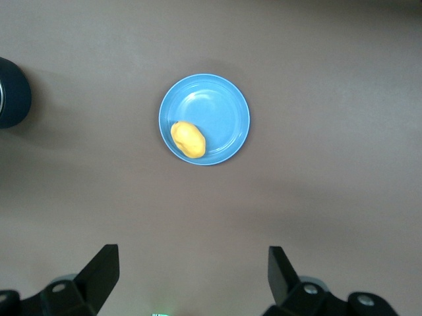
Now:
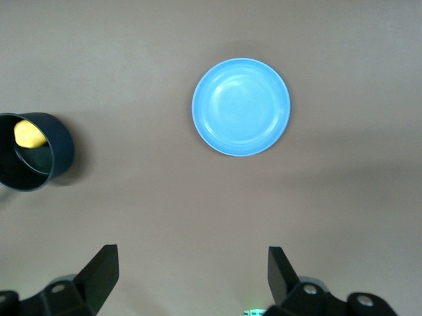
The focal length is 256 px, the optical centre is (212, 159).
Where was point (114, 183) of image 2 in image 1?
[61, 153]
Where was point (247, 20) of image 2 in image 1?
[234, 45]
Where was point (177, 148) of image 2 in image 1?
[135, 138]
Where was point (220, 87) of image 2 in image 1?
[192, 96]
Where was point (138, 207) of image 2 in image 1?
[78, 184]
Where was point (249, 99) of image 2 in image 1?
[215, 115]
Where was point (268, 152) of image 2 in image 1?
[218, 167]
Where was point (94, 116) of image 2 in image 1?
[62, 81]
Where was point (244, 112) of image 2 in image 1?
[207, 125]
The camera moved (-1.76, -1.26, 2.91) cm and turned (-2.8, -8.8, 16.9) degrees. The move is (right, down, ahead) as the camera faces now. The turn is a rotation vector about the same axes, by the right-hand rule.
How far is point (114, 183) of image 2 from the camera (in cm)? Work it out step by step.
Match in image 1: (61, 153)
Lens distortion: small
Without the rotation = (61, 153) rotated by (2.8, 8.8, -16.9) degrees = (112, 177)
Disparity in y = 177 - 183 = -6 px, too small to triangulate
Estimated depth ~ 62.6 cm
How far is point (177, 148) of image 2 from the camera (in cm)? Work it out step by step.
Match in image 1: (135, 138)
Lens distortion: small
Without the rotation = (135, 138) rotated by (2.8, 8.8, -16.9) degrees = (171, 143)
Disparity in x = 171 - 177 = -6 px, too small to triangulate
Estimated depth ~ 58.6 cm
